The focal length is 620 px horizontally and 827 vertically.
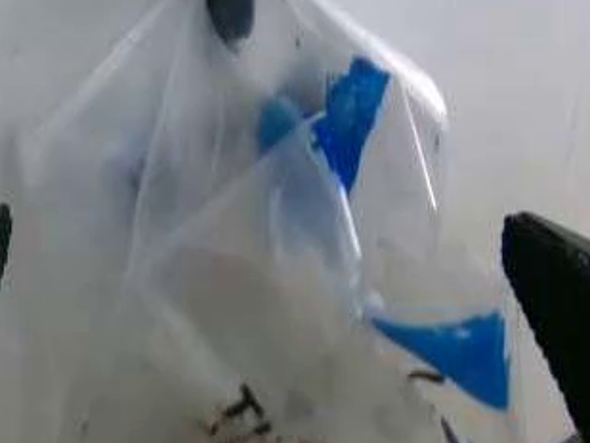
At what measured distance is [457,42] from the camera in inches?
21.34

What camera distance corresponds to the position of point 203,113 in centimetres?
39.7

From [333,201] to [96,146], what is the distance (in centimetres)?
15.2

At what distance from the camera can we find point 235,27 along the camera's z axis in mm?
403

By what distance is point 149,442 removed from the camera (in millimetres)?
460

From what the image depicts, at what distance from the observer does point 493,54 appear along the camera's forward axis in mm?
572

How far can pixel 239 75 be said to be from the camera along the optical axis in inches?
16.16

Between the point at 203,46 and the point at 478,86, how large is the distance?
0.284 m

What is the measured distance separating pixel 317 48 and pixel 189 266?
16.2 centimetres

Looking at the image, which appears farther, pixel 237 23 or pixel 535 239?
pixel 237 23

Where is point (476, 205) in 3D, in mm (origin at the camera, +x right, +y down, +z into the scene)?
(168, -11, 615)

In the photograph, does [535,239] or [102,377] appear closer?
[535,239]

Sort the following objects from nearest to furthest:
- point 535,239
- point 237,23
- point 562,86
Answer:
point 535,239
point 237,23
point 562,86

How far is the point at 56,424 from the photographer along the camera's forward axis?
411 mm

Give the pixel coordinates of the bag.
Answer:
(270, 337)

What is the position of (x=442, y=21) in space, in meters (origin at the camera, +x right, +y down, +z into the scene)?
(0.117, -0.121, 0.525)

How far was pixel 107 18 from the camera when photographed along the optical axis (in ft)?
1.184

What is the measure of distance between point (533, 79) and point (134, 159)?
397 millimetres
